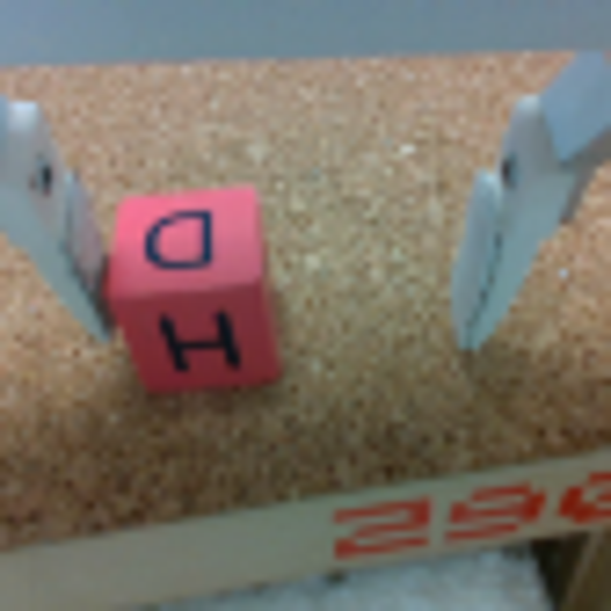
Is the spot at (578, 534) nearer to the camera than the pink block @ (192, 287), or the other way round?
It's the pink block @ (192, 287).

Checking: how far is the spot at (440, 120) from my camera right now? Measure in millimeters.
Approximately 262 mm.

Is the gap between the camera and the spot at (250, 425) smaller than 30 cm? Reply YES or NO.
YES

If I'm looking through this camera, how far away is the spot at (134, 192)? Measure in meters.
The depth is 0.25 m.

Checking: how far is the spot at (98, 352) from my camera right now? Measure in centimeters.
Somewhere near 20 cm.

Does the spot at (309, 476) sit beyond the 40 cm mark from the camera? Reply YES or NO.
NO

